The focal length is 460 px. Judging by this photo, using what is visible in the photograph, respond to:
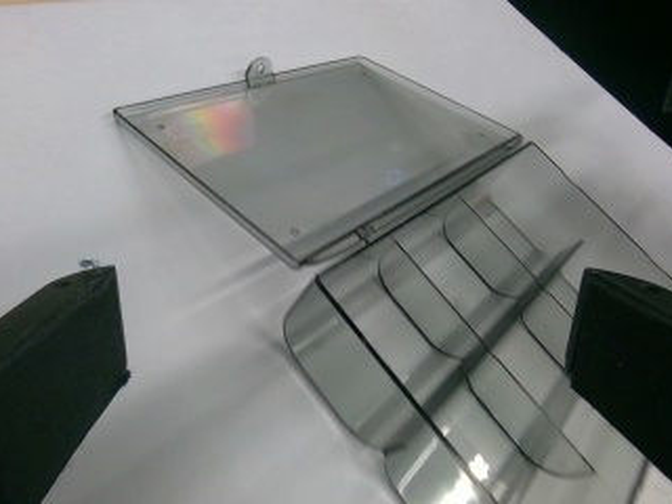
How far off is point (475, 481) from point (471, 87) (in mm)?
294

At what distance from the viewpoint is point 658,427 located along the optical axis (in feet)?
0.24

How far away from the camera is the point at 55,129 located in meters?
0.19

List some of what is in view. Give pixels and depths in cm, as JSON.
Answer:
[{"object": "box", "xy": [448, 305], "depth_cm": 23.1}]

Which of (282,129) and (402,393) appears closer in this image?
(402,393)

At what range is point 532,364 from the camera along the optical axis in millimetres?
237

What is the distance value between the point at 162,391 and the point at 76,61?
0.17 m

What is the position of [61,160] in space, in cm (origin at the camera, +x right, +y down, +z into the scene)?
(-11.5, -3.8, 18.2)

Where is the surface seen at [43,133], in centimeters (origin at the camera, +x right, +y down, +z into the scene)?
(-12.5, -5.1, 18.5)

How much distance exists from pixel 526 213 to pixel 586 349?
240 millimetres

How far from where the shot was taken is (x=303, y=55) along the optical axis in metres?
0.30

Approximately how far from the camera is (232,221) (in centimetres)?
20.3

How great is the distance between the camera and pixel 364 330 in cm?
20.2

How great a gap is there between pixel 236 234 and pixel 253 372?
0.206ft

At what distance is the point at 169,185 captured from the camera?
19.9 centimetres

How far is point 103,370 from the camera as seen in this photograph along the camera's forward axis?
7.6 cm

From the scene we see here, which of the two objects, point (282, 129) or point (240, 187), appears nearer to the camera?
point (240, 187)

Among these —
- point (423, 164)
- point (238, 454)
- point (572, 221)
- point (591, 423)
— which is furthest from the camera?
point (572, 221)
